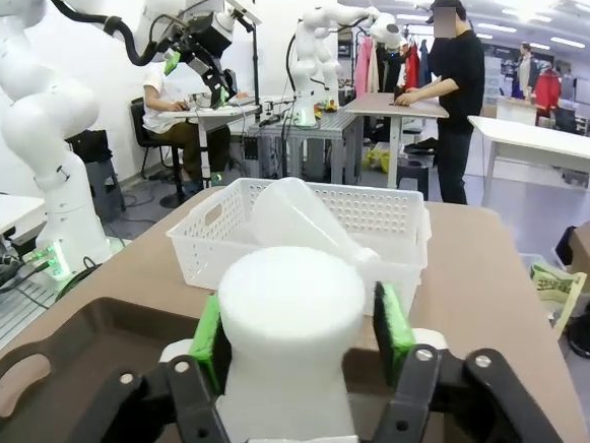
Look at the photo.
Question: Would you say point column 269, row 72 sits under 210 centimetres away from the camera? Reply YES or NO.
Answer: NO

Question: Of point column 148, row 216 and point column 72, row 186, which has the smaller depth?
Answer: Point column 72, row 186

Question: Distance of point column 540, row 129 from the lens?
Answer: 161 centimetres

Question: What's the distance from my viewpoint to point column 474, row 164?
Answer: 377 centimetres

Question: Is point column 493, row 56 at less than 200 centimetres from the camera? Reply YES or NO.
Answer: NO

